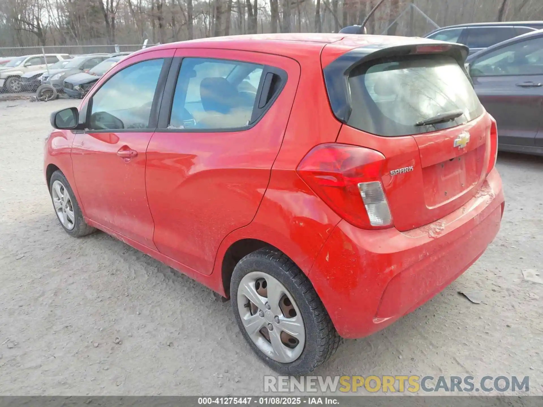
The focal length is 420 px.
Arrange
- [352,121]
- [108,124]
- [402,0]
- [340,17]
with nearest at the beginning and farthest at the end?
[352,121]
[108,124]
[402,0]
[340,17]

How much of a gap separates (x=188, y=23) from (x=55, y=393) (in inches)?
1708

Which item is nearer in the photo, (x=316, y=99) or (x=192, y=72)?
(x=316, y=99)

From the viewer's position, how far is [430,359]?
8.01 feet

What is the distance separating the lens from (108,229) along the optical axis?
3605mm

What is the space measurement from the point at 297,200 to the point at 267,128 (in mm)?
427

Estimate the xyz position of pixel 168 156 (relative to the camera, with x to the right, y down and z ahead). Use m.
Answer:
(-0.65, -0.29, 2.65)

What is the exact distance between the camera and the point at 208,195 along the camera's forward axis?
2432mm

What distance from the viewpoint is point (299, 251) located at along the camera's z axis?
2.02m

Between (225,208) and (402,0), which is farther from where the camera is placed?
(402,0)

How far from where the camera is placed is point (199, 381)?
2369 millimetres

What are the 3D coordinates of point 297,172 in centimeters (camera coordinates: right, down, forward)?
(12, -14, 197)

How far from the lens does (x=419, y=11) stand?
18.8 metres

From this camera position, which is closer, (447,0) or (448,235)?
(448,235)

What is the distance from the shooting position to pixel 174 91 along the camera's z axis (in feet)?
9.05

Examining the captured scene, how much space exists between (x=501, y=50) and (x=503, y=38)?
151 inches

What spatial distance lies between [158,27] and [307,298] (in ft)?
152

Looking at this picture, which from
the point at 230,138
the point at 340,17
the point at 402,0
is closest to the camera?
the point at 230,138

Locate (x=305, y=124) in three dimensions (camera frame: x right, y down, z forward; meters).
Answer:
(0.16, -0.38, 2.00)

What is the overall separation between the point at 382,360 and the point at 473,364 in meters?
0.50

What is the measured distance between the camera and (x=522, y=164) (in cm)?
578

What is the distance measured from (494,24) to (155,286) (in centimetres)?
925

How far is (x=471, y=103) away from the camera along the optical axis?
2523mm
